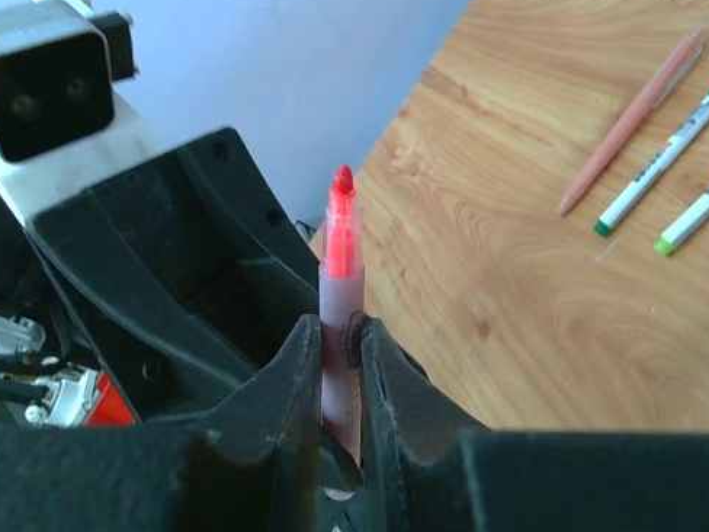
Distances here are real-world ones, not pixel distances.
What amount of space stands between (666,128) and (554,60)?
15.0cm

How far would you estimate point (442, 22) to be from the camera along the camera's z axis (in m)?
0.69

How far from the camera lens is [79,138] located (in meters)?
0.19

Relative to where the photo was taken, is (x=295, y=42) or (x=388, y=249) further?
(x=295, y=42)

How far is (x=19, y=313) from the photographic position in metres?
0.23

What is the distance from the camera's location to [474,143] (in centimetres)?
52.0

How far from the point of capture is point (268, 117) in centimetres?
70.1

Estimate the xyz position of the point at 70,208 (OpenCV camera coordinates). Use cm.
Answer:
(-8.6, -1.7, 17.0)

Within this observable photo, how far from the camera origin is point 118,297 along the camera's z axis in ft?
0.54

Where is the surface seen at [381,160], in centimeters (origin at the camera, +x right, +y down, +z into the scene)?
(3.1, -12.3, 66.1)

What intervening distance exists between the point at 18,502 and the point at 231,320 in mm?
175

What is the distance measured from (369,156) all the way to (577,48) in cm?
28.8

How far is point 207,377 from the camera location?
16.4 cm

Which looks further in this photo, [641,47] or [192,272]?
[641,47]

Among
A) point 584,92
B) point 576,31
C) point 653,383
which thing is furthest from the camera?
point 576,31

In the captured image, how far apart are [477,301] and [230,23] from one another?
43.7 centimetres

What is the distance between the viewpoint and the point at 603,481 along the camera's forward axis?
33 mm

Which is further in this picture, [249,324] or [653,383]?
[653,383]

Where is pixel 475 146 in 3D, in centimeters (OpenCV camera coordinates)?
(11.1, -11.0, 51.6)

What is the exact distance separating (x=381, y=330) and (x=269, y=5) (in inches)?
23.82

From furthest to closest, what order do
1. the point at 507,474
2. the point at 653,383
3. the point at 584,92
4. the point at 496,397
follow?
the point at 584,92 → the point at 496,397 → the point at 653,383 → the point at 507,474

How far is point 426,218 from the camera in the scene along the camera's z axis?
53.3cm

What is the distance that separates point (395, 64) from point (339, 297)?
631mm
